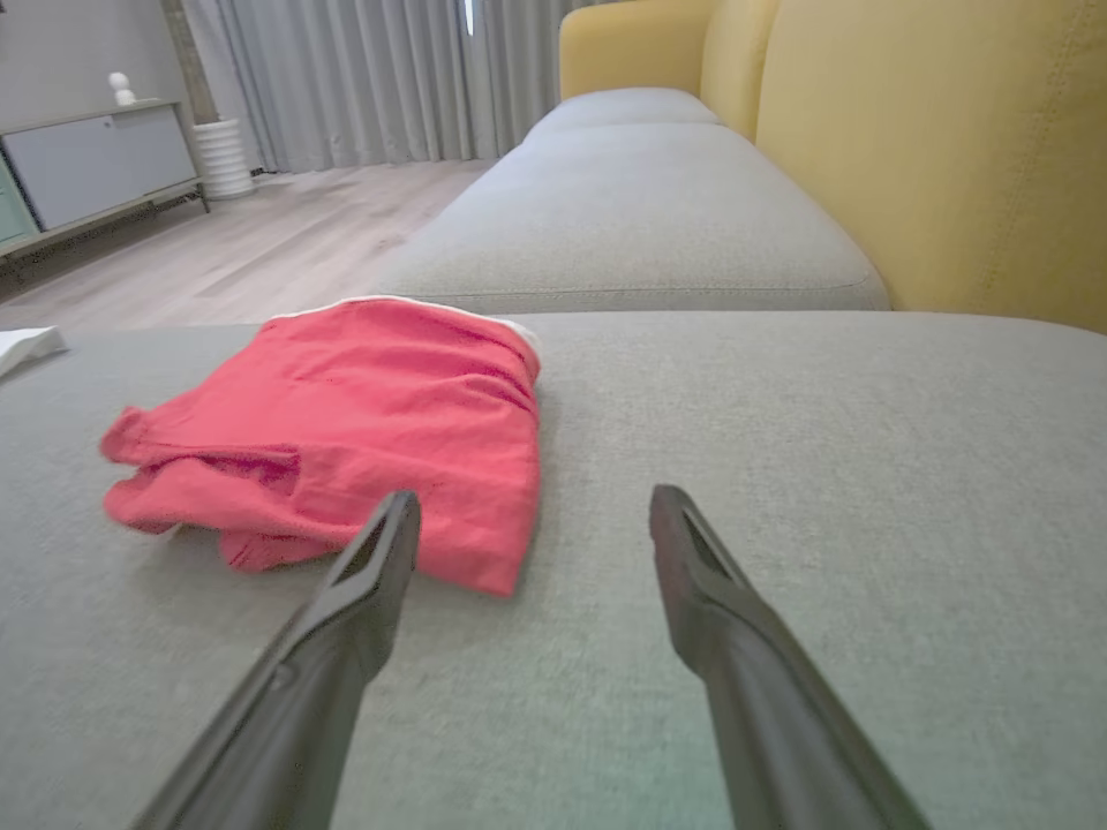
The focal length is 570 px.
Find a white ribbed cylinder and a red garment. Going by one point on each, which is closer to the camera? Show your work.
White ribbed cylinder: at (220, 145), depth ≈ 285.4 cm
Red garment: at (369, 405), depth ≈ 23.5 cm
Comparison: 23.5 < 285.4
Closer to the camera: red garment
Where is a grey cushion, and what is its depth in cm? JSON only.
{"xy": [641, 217], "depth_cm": 63.6}
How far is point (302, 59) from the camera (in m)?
3.243
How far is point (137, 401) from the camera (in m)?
0.327
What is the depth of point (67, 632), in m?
0.197
